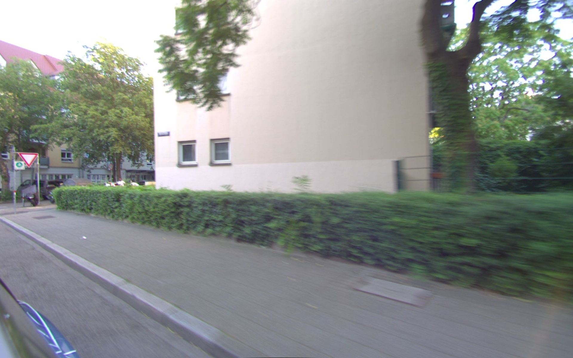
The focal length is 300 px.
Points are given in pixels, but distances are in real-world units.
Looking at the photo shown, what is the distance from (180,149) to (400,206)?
10.7m

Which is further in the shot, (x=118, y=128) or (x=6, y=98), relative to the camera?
(x=6, y=98)

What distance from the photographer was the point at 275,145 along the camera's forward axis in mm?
11335

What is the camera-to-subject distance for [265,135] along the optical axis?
11.5 m

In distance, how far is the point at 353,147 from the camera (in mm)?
10426

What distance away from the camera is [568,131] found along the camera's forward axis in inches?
494

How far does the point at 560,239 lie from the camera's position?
3107mm

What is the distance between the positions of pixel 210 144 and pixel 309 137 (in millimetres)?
4227

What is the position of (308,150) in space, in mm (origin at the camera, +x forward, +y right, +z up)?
(10944, 954, 993)

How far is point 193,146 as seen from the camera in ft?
50.0

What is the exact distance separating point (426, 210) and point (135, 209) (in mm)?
8889

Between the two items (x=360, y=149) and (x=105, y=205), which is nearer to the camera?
(x=360, y=149)

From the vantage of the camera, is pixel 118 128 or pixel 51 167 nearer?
pixel 118 128

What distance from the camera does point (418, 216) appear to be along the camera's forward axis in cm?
395

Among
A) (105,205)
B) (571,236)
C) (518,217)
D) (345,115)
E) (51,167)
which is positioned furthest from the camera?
(51,167)

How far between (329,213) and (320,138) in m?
6.25

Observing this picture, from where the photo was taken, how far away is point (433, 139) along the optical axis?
985 centimetres

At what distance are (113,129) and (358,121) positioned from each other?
774 inches

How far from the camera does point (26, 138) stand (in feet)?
88.7

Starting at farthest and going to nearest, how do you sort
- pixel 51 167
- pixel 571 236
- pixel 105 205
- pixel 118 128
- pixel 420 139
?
pixel 51 167 → pixel 118 128 → pixel 105 205 → pixel 420 139 → pixel 571 236

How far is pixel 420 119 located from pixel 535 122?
774 centimetres

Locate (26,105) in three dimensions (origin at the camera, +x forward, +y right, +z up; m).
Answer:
(27.37, -23.53, 6.49)

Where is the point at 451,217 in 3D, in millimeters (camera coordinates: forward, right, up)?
(3744, 2135, -486)
